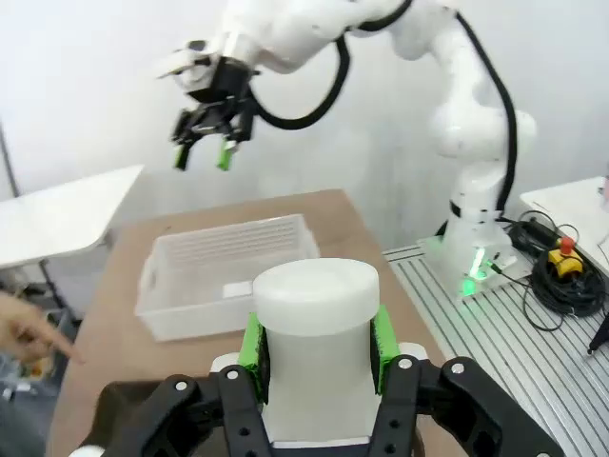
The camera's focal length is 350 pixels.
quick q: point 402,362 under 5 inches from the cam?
Yep.
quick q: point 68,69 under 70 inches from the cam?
Yep.
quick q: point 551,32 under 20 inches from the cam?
Nope.
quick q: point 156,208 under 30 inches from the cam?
Nope.
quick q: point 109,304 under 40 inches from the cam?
Yep.
